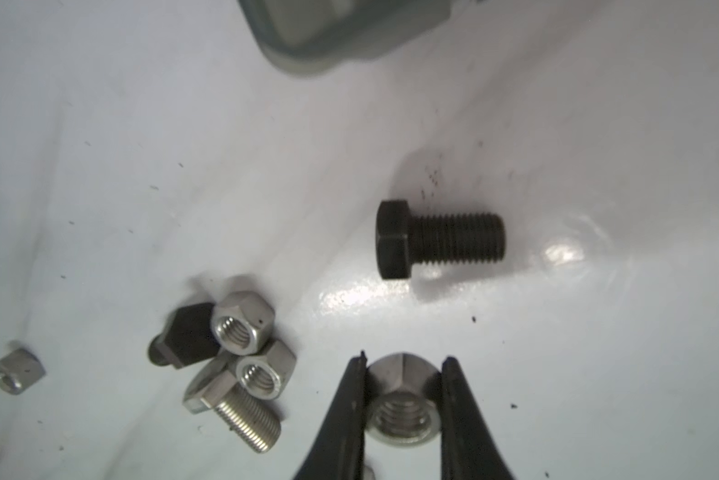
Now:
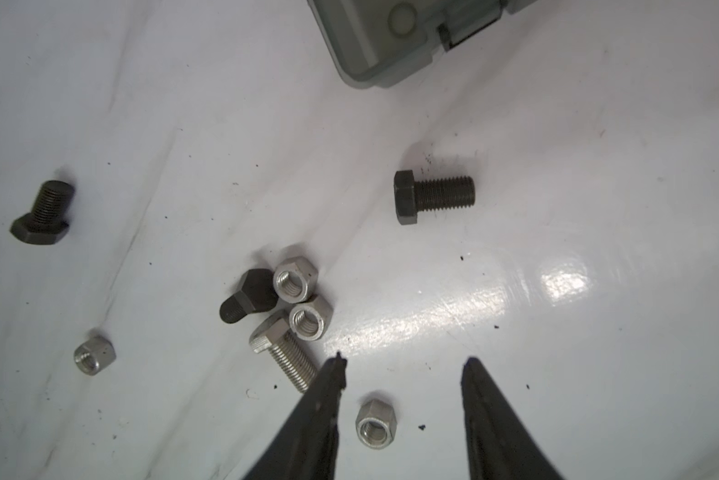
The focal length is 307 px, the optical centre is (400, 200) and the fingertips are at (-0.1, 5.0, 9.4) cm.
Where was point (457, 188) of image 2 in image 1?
[476, 232]
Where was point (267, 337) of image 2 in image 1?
[205, 398]
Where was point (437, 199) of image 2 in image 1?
[444, 244]
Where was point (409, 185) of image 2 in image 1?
[400, 232]
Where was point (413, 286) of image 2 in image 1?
[404, 346]
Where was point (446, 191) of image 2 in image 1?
[458, 235]
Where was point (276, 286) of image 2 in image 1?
[217, 334]
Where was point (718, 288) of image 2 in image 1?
out of view
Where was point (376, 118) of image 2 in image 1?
[354, 107]
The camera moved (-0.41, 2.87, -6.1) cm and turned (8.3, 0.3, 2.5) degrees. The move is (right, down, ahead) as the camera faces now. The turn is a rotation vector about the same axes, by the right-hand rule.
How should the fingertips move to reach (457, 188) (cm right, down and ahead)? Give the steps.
In image 1: (476, 232)
Lens distortion: small
Without the rotation = (476, 232) rotated by (-8.3, -0.3, -2.5) degrees = (479, 274)
Parallax in y = 274 − 188 = 86 px
Pixels from centre = 274 − 200 = 74 px
Depth = (focal length × move down − pixels from centre × move ahead) / parallax = (307 × 2.87 − 74 × (-6.1)) / 86 = (881.09 − (-451.4)) / 86 = 1332.49 / 86 = 15.5 cm
Right of the camera = (x − centre x) × depth / focal length = (457 − 400) × 15.5 / 307 = 2.9 cm
Down from the camera = (y − centre y) × depth / focal length = (188 − 200) × 15.5 / 307 = -0.6 cm
From the fingertips = (right, down, depth) − fingertips = (2.9, -0.6, 15.5) − (-0.1, 5.0, 9.4) = (3.0, -5.6, 6.1) cm
Between the fingers? no
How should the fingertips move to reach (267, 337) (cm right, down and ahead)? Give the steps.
In image 1: (205, 398)
Lens distortion: small
Without the rotation = (205, 398) rotated by (-8.3, -0.3, -2.5) degrees = (190, 479)
Parallax in y = 479 − 337 = 142 px
Pixels from centre = 479 − 200 = 279 px
Depth = (focal length × move down − pixels from centre × move ahead) / parallax = (307 × 2.87 − 279 × (-6.1)) / 142 = (881.09 − (-1701.9)) / 142 = 2582.99 / 142 = 18.2 cm
Right of the camera ≈ -7.8 cm
Down from the camera ≈ 7.6 cm
From the fingertips = (right, down, depth) − fingertips = (-7.8, 7.6, 18.2) − (-0.1, 5.0, 9.4) = (-7.7, 2.6, 8.8) cm
Between the fingers? no
